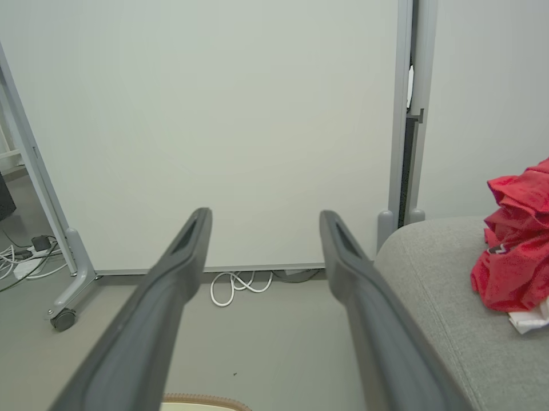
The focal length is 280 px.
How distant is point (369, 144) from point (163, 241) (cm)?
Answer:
66.2 centimetres
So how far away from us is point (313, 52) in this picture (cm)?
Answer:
62.4 centimetres
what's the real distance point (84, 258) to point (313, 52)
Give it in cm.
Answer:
93.5 centimetres
